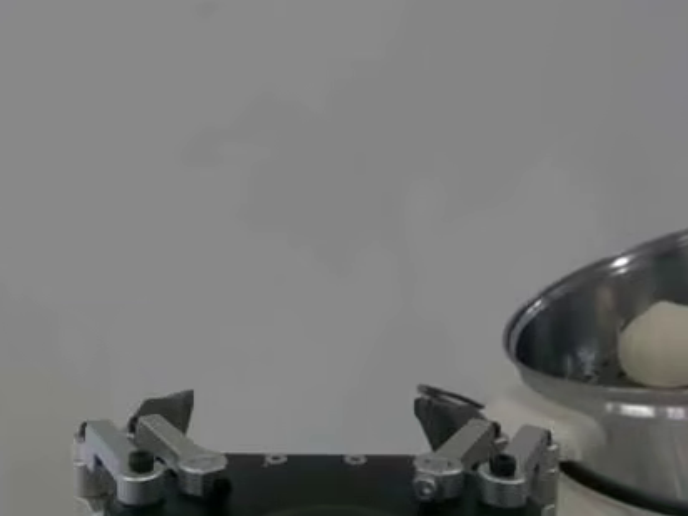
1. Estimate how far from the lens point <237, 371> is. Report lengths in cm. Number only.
67
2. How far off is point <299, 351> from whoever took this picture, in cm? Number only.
68
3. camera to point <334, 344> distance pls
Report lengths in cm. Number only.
69
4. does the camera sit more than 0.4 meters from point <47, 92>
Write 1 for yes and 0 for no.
1
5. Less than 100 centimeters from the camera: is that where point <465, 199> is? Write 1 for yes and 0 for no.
1
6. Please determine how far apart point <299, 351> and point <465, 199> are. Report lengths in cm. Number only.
28
